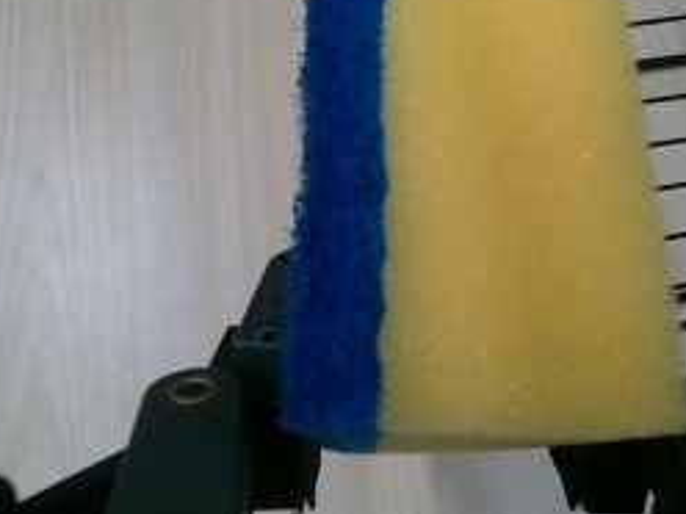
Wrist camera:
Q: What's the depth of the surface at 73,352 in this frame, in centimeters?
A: roughly 22.5 centimeters
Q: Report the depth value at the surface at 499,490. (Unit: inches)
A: roughly 8.3 inches
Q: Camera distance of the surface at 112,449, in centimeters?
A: roughly 21.5 centimeters
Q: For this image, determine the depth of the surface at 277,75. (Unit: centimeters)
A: roughly 26.4 centimeters
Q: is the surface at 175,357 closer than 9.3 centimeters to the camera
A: no
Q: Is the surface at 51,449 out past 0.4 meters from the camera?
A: no
